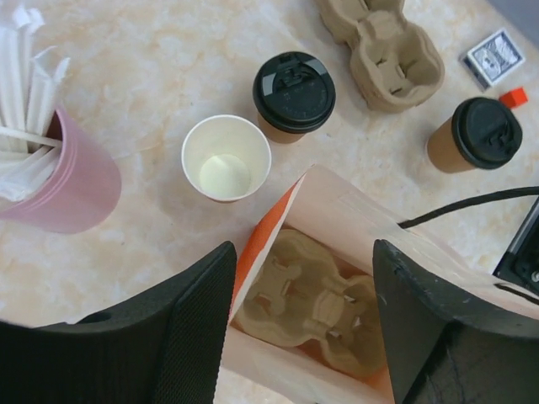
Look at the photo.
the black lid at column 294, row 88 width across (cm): 8.6
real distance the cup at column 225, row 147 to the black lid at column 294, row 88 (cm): 11.2
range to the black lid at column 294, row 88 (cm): 38.2
